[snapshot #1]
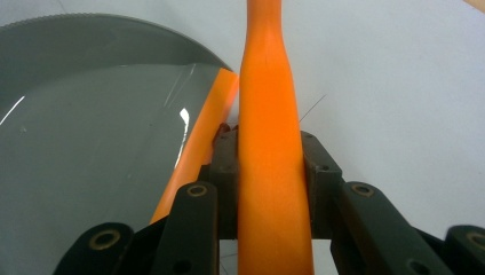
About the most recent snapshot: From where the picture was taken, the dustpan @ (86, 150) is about 15.5 cm away.
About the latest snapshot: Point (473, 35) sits 20.6 cm from the camera.
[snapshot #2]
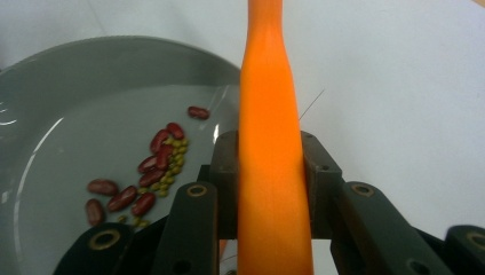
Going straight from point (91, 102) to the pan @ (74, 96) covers 1.6 cm.
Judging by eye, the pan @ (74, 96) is 17.9 cm from the camera.
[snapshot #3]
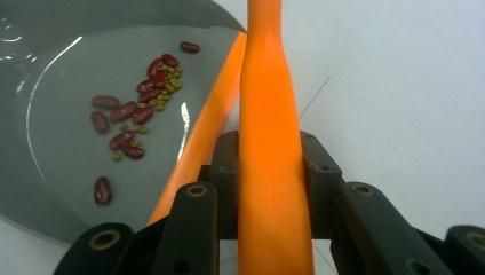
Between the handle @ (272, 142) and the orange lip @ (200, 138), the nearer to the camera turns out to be the handle.
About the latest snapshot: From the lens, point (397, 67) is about 19.4 cm away.
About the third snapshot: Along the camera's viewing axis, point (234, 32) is 20.2 cm out.
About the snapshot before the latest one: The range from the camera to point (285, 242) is 7.2 cm.
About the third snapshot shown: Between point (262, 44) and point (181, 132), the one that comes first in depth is point (262, 44).
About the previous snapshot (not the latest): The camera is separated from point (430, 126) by 16.5 cm.
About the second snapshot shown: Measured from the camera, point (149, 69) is 18.8 cm away.
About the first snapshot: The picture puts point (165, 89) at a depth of 17.6 cm.
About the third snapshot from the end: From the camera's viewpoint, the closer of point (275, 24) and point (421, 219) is point (275, 24).
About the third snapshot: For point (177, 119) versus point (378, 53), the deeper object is point (378, 53).
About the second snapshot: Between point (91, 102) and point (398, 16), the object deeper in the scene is point (398, 16).
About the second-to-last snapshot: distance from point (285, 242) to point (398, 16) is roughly 23.2 cm
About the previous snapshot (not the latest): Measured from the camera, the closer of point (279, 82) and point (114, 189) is point (279, 82).
